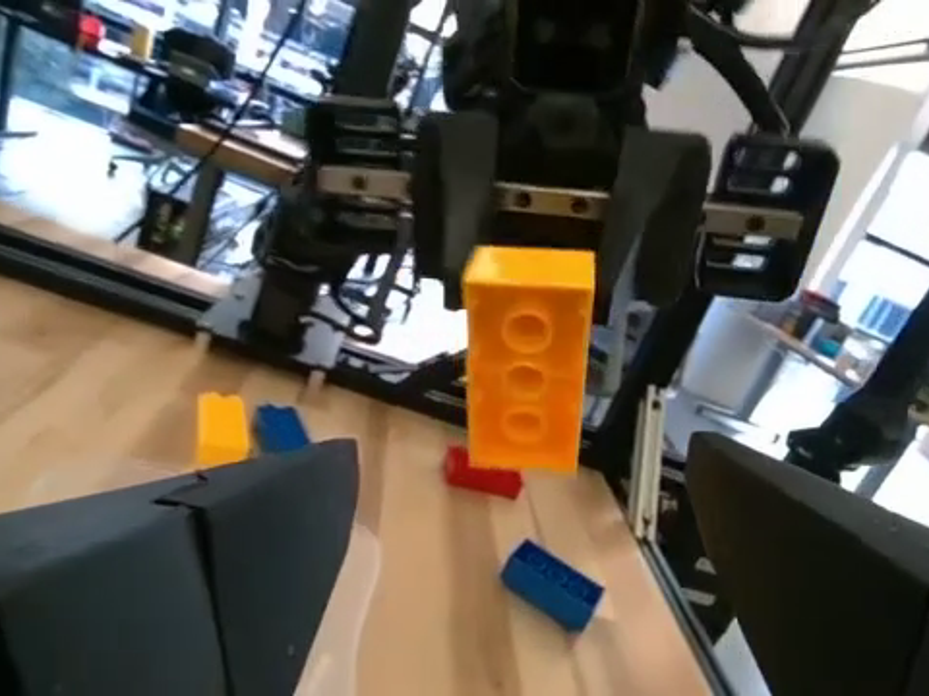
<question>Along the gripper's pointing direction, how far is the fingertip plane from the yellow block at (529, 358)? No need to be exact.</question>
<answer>About 0.06m</answer>
